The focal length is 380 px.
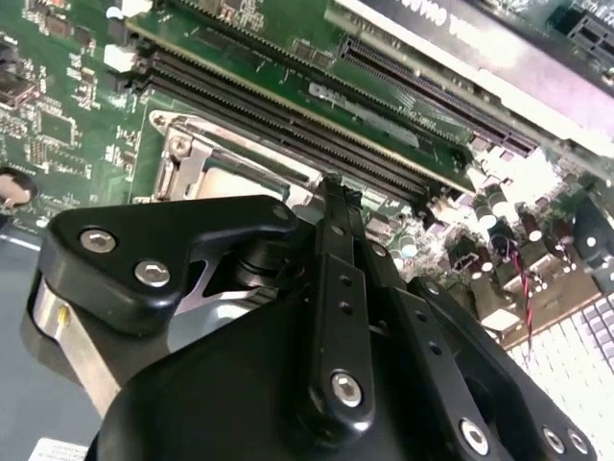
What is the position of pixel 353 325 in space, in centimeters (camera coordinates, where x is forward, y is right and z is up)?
(7.8, 1.0, -2.0)

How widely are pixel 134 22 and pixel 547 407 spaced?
0.151 meters

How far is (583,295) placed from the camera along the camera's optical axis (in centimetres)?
17.7

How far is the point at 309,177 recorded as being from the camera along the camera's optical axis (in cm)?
18.3

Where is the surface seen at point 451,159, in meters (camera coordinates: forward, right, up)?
(0.154, 0.059, 0.028)

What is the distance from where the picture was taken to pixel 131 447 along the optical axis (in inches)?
1.93

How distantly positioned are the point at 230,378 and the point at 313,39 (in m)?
0.125

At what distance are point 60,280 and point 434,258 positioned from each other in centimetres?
18.7

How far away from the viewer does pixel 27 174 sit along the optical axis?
0.201m

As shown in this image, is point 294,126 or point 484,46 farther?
point 294,126

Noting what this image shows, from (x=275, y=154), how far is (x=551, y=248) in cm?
14.3

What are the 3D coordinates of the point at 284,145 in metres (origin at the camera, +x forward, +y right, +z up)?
(0.170, -0.009, 0.037)

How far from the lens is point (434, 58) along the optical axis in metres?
0.077

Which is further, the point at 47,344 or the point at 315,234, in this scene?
the point at 315,234

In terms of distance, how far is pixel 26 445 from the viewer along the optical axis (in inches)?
6.75

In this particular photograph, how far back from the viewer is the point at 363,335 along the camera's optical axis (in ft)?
0.252

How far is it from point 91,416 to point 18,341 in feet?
0.182

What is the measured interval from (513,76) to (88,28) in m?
0.153

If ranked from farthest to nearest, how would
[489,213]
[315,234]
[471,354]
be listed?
[489,213]
[315,234]
[471,354]

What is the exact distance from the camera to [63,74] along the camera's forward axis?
161 mm

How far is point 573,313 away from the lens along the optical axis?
18.0 cm

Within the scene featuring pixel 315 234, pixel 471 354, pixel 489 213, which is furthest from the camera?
pixel 489 213

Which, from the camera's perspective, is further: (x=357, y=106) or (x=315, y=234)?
(x=357, y=106)
